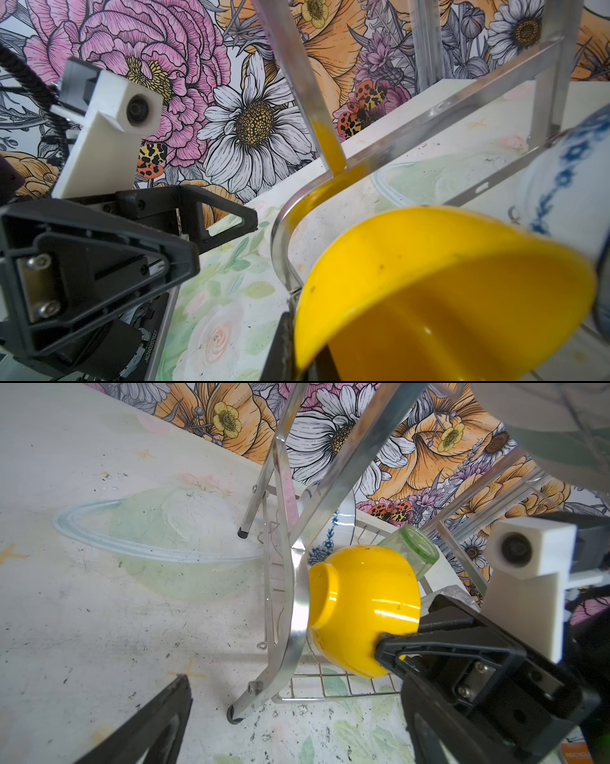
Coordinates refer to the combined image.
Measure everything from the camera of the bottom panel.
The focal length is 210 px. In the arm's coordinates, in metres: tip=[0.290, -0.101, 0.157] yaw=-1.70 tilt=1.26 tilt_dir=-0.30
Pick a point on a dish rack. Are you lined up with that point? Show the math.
Dish rack: pixel (297, 597)
Going straight down, the gripper lands at: (217, 737)
Gap right in the picture: about -0.001 m
Gap up in the picture: about 0.044 m
Picture right, in the arm's axes = (cos(yaw), sin(yaw)) = (cos(-1.70), sin(-1.70)) = (-0.129, -0.992)
Picture up, in the arm's axes = (-sin(yaw), cos(yaw)) = (0.992, -0.129)
Move = gap right * picture right + gap up * picture up = -0.001 * (-0.129, -0.992) + 0.044 * (0.992, -0.129) = (0.044, -0.005) m
Target = tip + move = (0.290, -0.101) + (0.044, -0.005) = (0.334, -0.106) m
Length of the move = sqrt(0.044^2 + (-0.005)^2) = 0.044 m
Lined up (within 0.02 m)? 0.044 >= 0.02, so no
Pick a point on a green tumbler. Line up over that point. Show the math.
Green tumbler: pixel (416, 547)
Going straight down, the gripper lands at: (217, 737)
Gap right in the picture: about 0.177 m
Gap up in the picture: about 0.176 m
Picture right, in the arm's axes = (cos(yaw), sin(yaw)) = (cos(-1.70), sin(-1.70)) = (-0.129, -0.992)
Picture up, in the arm's axes = (-sin(yaw), cos(yaw)) = (0.992, -0.129)
Move = gap right * picture right + gap up * picture up = 0.177 * (-0.129, -0.992) + 0.176 * (0.992, -0.129) = (0.152, -0.198) m
Target = tip + move = (0.290, -0.101) + (0.152, -0.198) = (0.442, -0.299) m
Length of the move = sqrt(0.152^2 + (-0.198)^2) = 0.250 m
Lined up before the move (within 0.02 m)? 0.250 >= 0.02, so no
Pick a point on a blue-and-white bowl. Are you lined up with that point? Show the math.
Blue-and-white bowl: pixel (329, 538)
Going straight down, the gripper lands at: (217, 737)
Gap right in the picture: about 0.058 m
Gap up in the picture: about 0.155 m
Picture right, in the arm's axes = (cos(yaw), sin(yaw)) = (cos(-1.70), sin(-1.70)) = (-0.129, -0.992)
Picture up, in the arm's axes = (-sin(yaw), cos(yaw)) = (0.992, -0.129)
Move = gap right * picture right + gap up * picture up = 0.058 * (-0.129, -0.992) + 0.155 * (0.992, -0.129) = (0.146, -0.078) m
Target = tip + move = (0.290, -0.101) + (0.146, -0.078) = (0.436, -0.179) m
Length of the move = sqrt(0.146^2 + (-0.078)^2) = 0.166 m
Lined up (within 0.02 m)? 0.166 >= 0.02, so no
